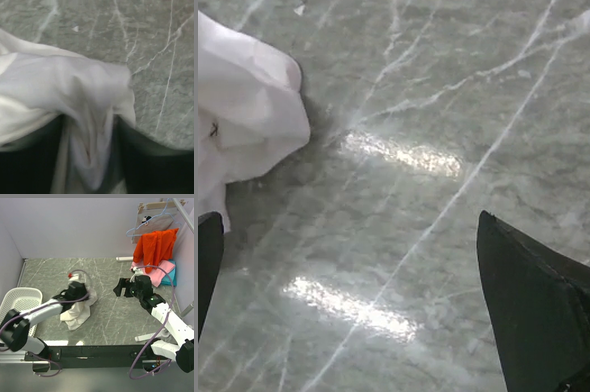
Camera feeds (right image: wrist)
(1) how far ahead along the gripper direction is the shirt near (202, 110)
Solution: approx. 6 in
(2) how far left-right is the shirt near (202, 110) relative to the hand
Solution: left 4 in
